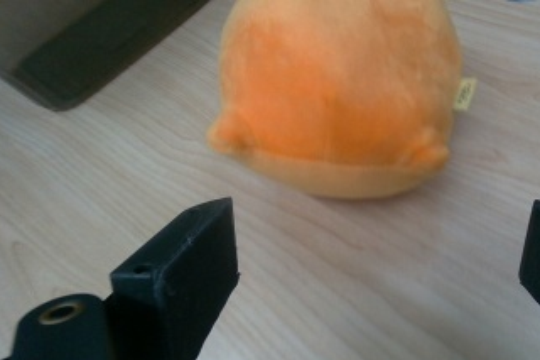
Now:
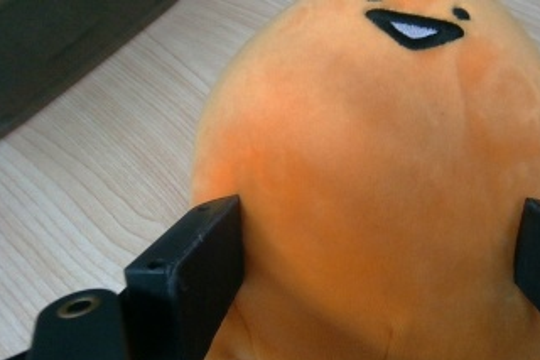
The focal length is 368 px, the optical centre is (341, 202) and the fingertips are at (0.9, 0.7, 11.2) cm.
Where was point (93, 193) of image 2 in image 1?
[148, 128]
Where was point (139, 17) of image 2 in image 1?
[177, 15]
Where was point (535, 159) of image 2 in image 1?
[419, 28]
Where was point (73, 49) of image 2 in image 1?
[131, 41]
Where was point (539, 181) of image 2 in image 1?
[422, 40]
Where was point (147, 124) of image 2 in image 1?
[185, 82]
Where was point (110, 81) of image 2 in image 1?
[157, 60]
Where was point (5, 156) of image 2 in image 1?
[86, 112]
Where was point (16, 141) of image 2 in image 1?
[92, 103]
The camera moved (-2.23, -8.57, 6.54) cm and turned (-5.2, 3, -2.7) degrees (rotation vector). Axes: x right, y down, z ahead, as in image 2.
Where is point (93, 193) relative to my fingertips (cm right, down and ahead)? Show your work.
Match in image 1: (148, 128)
Lens distortion: small
Corrected for the turn = (148, 128) rotated by (5.2, -3, 2.7) degrees = (122, 80)
Disparity in y = 80 - 193 = -113 px
Pixels from centre = 80 - 202 = -122 px
Depth = (focal length * move down - pixels from centre * move ahead) / disparity = (368 * (-8.57) - (-122) * 6.54) / (-113) = (-3153.76 - (-797.88)) / (-113) = -2355.88 / (-113) = 20.8 cm
Right of the camera ≈ -14.2 cm
Down from the camera ≈ -0.5 cm
Offset = (right, down, depth) - fingertips = (-14.2, -0.5, 20.8) - (0.9, 0.7, 11.2) = (-15.1, -1.2, 9.6) cm
Would closing now pinch that exact spot? no
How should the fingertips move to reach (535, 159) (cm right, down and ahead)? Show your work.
Match in image 1: (419, 28)
Lens distortion: small
Corrected for the turn = (419, 28) rotated by (5.2, -3, 2.7) degrees = (412, -9)
Disparity in y = -9 - 159 = -168 px
Pixels from centre = -9 - 202 = -211 px
Depth = (focal length * move down - pixels from centre * move ahead) / disparity = (368 * (-8.57) - (-211) * 6.54) / (-168) = (-3153.76 - (-1379.94)) / (-168) = -1773.82 / (-168) = 10.6 cm
Right of the camera = (x - centre x) * depth / focal length = (535 - 341) * 10.6 / 368 = 5.6 cm
Down from the camera = (y - centre y) * depth / focal length = (159 - 202) * 10.6 / 368 = -1.2 cm
Offset = (right, down, depth) - fingertips = (5.6, -1.2, 10.6) - (0.9, 0.7, 11.2) = (4.7, -1.9, -0.6) cm
Would closing now pinch that exact spot? no
